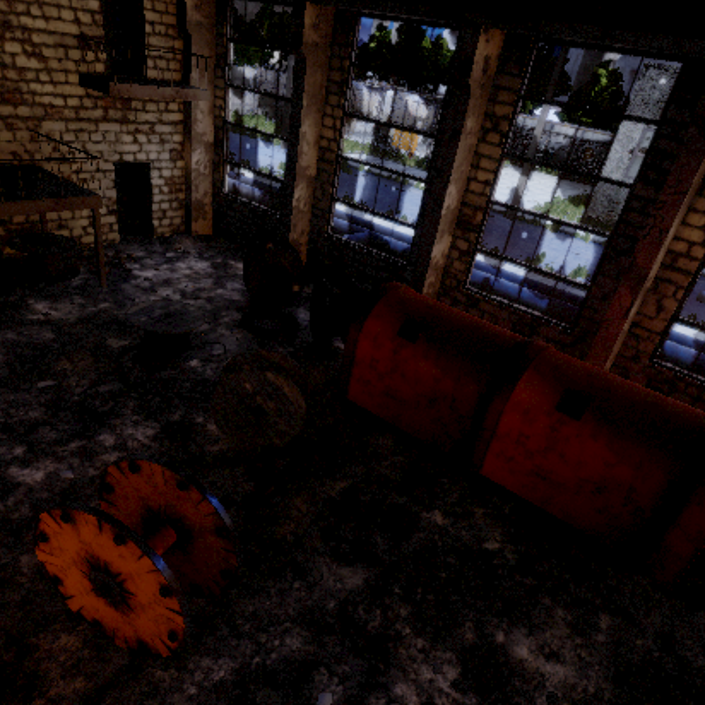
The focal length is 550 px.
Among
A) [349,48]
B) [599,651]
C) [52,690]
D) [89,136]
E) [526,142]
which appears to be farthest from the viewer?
[526,142]

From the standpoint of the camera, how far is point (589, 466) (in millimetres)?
8131

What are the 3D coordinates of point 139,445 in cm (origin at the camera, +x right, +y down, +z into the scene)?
(-348, 156, 871)

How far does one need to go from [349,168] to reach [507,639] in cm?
3266

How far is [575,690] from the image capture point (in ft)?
20.1

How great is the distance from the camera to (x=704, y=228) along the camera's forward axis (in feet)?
34.9

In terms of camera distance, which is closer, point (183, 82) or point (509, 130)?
point (509, 130)

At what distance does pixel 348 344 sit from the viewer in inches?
411

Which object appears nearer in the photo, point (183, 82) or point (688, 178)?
point (688, 178)

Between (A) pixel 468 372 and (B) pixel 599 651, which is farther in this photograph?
(A) pixel 468 372

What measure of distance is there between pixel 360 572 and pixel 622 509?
13.2 feet

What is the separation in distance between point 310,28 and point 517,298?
341 inches

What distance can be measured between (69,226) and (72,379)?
297 inches

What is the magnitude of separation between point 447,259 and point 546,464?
6.81 metres

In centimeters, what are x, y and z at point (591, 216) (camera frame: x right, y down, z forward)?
(1393, -765, 3394)

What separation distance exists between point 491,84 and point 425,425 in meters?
7.47

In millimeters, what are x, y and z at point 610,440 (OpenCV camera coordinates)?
(3753, 1333, 7992)

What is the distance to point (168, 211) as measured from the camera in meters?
18.1

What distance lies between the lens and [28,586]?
6.07m

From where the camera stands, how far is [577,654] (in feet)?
21.3

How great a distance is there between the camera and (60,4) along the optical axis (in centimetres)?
1390

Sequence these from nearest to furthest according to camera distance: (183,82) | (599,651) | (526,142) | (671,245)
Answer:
(599,651) < (671,245) < (183,82) < (526,142)

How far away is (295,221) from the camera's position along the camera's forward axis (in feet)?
52.3
